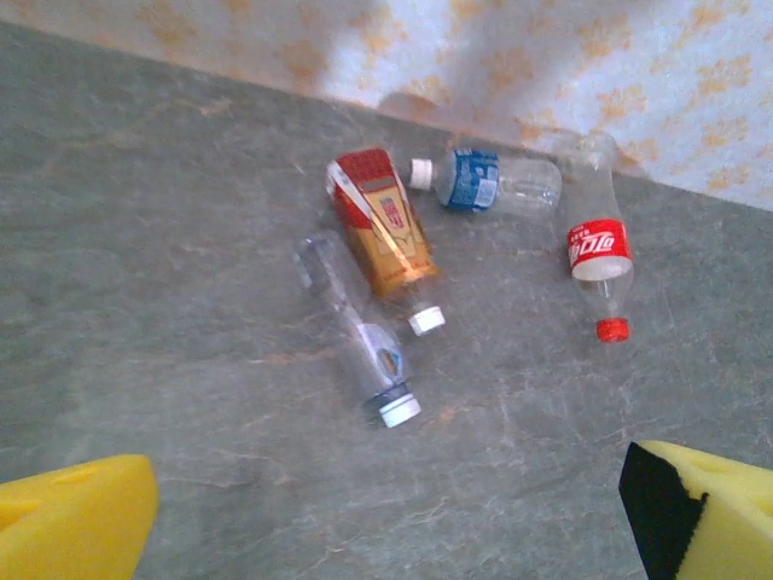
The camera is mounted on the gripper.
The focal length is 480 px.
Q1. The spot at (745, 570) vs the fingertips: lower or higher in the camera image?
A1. Lower

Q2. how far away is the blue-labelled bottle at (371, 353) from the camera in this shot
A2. 397 mm

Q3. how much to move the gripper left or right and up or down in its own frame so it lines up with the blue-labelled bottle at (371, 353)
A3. Left by 13 mm, then down by 148 mm

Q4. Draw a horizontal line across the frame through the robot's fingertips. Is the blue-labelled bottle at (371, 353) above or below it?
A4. Above

